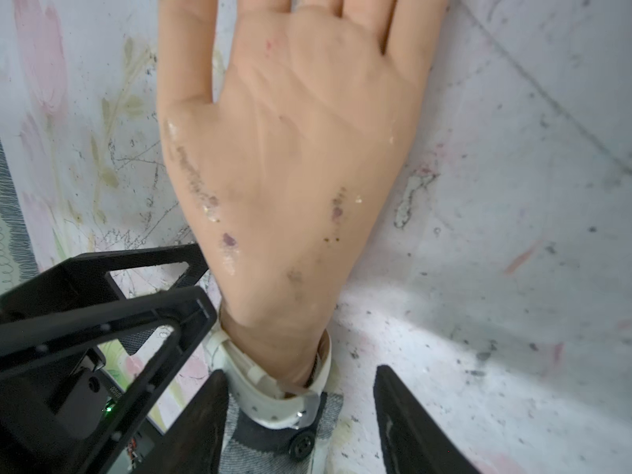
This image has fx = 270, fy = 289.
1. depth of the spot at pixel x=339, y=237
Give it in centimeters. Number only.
8.9
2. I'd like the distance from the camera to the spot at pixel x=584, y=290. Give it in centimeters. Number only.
8.7
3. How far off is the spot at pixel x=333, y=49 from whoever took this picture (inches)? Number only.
3.0
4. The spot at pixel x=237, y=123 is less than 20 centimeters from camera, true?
yes
